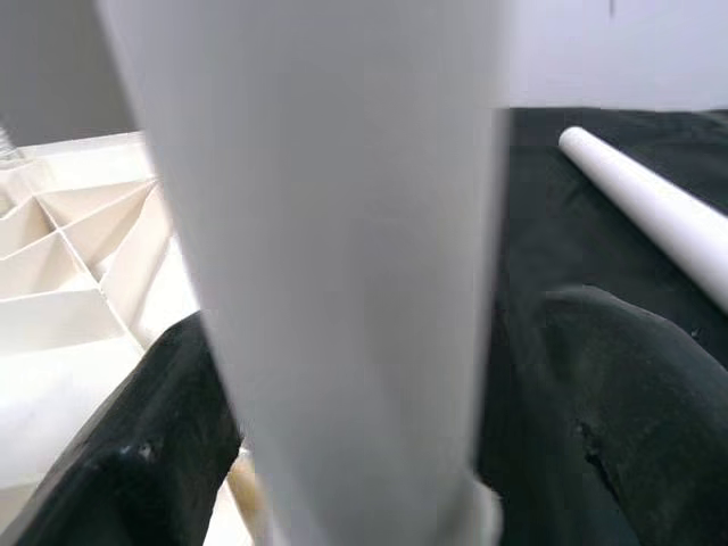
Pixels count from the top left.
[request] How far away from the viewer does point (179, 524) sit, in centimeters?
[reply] 6.0 centimeters
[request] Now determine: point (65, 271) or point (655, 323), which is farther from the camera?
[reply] point (65, 271)
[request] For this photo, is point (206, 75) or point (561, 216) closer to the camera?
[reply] point (206, 75)
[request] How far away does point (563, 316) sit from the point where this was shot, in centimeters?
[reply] 8.2 centimeters
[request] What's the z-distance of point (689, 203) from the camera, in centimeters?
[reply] 23.7 centimeters
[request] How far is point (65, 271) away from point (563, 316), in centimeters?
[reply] 28.8 centimeters
